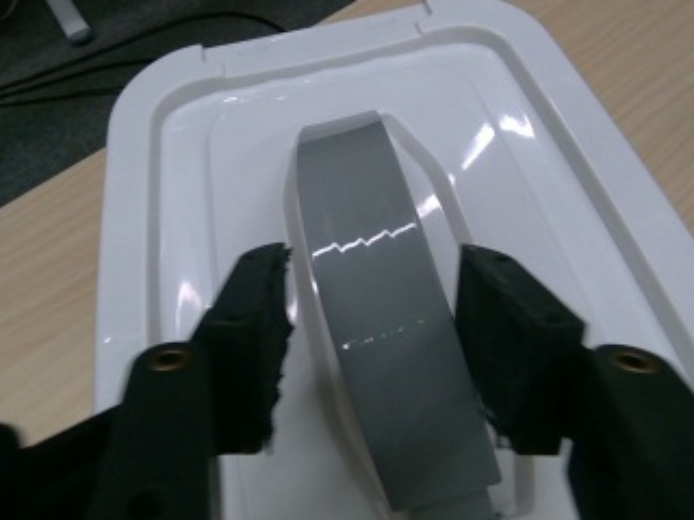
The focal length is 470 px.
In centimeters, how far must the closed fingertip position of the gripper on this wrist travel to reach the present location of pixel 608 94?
32.0

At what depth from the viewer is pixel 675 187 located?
0.303 meters

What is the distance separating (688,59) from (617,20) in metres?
0.062

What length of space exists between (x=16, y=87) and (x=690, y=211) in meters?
1.629

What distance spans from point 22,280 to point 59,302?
34mm

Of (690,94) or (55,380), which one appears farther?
(690,94)

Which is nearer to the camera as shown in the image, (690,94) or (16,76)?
(690,94)

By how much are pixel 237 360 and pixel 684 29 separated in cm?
45.2

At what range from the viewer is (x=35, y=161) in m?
1.191

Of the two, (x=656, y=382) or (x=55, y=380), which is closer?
(x=656, y=382)

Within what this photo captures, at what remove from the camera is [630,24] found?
377 mm

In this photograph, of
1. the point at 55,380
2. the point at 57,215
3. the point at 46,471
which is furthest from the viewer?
the point at 57,215

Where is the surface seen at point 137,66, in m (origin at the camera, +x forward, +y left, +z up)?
(1.336, 0.604, 0.560)

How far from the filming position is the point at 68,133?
123.0cm

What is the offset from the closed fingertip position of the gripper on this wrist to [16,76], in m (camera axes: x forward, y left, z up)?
(1.233, 0.980, 0.547)

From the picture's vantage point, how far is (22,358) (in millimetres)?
269

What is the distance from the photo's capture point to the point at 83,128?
4.052 ft

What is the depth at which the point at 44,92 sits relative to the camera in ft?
4.303

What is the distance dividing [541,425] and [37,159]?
4.668 ft

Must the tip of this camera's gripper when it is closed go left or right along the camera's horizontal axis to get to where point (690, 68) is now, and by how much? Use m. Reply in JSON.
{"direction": "right", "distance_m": 0.247}

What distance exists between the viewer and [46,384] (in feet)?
0.857

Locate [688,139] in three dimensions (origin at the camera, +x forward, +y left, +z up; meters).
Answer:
(0.321, -0.230, 0.081)

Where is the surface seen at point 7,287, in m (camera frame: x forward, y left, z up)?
(0.292, 0.217, -0.017)

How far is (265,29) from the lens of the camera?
4.513 feet

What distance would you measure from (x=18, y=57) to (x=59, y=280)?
4.926 ft

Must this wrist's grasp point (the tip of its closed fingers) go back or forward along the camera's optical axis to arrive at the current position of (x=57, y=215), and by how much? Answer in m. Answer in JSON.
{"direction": "forward", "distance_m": 0.202}

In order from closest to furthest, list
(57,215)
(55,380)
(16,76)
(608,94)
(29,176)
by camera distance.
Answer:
(55,380)
(57,215)
(608,94)
(29,176)
(16,76)
